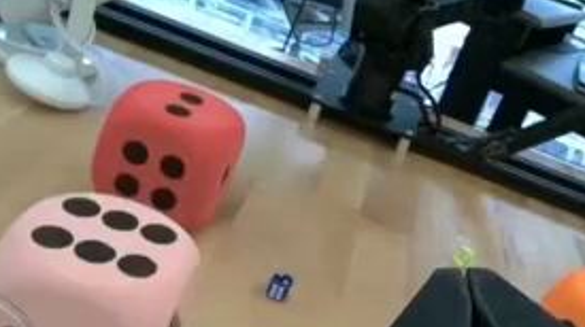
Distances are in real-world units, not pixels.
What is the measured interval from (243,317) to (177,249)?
10.3 centimetres

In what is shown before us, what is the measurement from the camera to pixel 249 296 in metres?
0.443

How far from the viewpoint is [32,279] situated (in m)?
0.306

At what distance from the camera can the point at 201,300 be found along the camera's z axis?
16.82 inches

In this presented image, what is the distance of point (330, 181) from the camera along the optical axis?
0.617 meters

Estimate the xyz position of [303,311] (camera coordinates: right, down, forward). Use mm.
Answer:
(8, 95, 446)

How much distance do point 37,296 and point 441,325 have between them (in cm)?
26.1

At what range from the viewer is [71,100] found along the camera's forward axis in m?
0.573

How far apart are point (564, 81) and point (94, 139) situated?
2.678 ft

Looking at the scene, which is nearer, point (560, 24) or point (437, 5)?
point (437, 5)

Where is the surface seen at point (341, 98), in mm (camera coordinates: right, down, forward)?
(56, -71, 759)

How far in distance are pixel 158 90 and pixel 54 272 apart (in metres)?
0.212

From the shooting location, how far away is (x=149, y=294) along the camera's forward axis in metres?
0.311

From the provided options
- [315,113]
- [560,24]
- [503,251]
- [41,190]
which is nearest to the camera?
[41,190]

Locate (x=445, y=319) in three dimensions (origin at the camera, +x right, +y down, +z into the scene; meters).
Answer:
(0.019, 0.019, 0.083)

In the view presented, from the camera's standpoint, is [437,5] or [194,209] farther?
[437,5]

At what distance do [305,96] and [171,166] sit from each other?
29.1cm

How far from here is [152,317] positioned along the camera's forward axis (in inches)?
12.24

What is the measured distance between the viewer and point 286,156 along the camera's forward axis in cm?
63.6

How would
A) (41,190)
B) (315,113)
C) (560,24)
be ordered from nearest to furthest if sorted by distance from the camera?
(41,190)
(315,113)
(560,24)

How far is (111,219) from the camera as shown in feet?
1.123

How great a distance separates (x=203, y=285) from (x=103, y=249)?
0.418ft
